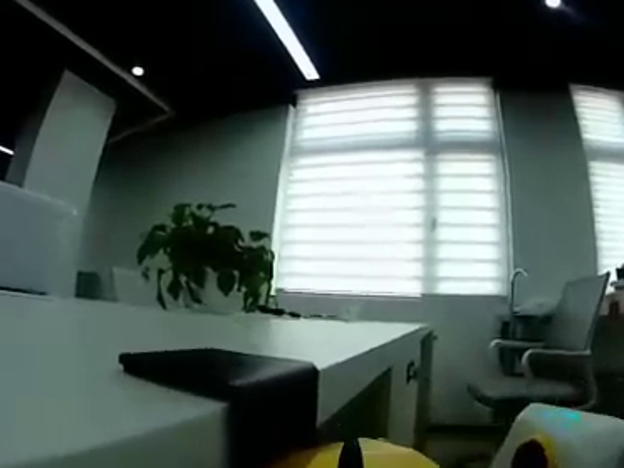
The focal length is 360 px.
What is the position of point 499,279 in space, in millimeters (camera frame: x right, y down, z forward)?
(1231, 282, 2098)

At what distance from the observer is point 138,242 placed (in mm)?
3276

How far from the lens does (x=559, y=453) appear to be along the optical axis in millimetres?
72

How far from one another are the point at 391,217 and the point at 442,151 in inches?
24.97

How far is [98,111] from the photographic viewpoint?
2.81m

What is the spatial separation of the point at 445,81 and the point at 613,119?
57.78 inches

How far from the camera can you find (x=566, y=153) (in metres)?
2.07

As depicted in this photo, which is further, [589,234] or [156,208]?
[156,208]

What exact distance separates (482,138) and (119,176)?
373.5cm

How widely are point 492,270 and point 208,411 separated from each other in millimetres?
2399

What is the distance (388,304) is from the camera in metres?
2.31

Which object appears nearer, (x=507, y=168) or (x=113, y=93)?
(x=507, y=168)

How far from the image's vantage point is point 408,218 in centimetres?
243.2

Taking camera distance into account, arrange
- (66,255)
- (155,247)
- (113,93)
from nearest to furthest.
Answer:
(155,247)
(66,255)
(113,93)

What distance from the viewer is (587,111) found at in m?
2.07

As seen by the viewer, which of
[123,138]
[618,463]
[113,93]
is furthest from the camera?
[123,138]

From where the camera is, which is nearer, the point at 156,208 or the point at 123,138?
the point at 156,208

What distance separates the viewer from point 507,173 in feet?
7.25

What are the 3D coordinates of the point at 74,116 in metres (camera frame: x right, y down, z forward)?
(-2.148, -1.099, 2.538)

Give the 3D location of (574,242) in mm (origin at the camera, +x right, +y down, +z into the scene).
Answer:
(1762, 12, 1921)

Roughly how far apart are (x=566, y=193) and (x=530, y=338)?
1085 mm

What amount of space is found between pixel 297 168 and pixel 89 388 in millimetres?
2859

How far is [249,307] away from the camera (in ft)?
3.49
